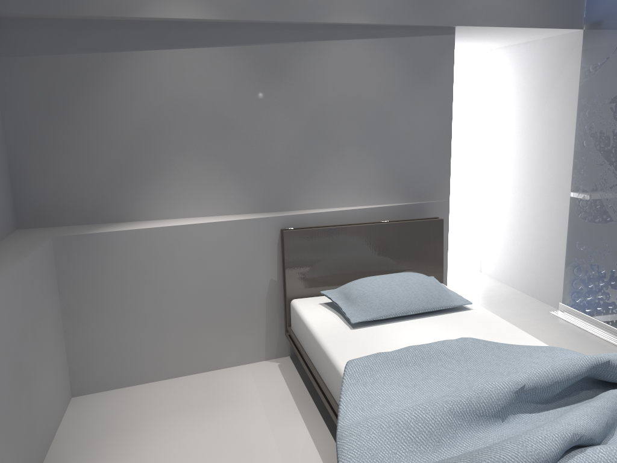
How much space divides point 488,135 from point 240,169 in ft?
8.47

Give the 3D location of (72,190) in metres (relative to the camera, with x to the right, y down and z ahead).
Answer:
(-1.31, -0.23, 2.97)

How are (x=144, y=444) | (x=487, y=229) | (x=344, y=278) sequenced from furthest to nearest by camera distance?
1. (x=487, y=229)
2. (x=344, y=278)
3. (x=144, y=444)

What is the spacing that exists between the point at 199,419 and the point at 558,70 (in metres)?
3.36

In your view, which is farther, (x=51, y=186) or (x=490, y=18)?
(x=490, y=18)

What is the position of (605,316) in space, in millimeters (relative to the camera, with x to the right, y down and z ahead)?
(1984, 566, 3572)

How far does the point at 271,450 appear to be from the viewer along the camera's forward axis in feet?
7.93

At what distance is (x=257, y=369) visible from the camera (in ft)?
10.5

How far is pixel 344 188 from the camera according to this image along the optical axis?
3380 mm

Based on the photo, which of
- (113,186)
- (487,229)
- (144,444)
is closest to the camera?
(144,444)

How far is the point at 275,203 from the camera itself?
3.28 m

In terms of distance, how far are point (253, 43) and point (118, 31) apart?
2.41ft

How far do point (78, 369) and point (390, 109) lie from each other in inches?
93.2

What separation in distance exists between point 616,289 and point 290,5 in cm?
271

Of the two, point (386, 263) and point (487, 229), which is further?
point (487, 229)

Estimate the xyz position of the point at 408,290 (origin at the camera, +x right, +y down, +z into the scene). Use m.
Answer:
(0.53, 0.32, 2.86)

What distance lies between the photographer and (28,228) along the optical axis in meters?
2.95

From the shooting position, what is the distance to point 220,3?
290 centimetres

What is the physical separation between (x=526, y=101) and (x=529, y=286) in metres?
1.47

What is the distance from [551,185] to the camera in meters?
4.01

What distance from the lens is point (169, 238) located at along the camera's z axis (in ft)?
9.67

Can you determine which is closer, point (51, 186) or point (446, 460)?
point (446, 460)

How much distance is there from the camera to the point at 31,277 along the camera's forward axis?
2366mm
